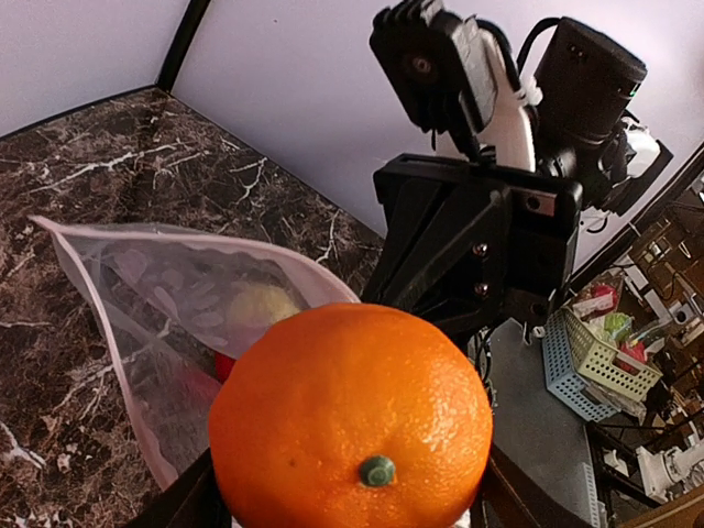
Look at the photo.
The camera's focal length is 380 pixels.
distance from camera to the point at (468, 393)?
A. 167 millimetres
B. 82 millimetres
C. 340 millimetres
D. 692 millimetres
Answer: B
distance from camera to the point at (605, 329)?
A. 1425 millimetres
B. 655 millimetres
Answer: B
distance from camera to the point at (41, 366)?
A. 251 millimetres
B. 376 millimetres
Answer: A
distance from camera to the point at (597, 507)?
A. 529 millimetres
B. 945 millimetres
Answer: A
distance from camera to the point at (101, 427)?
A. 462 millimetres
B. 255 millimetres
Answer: B
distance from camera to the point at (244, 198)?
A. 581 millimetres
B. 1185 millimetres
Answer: A
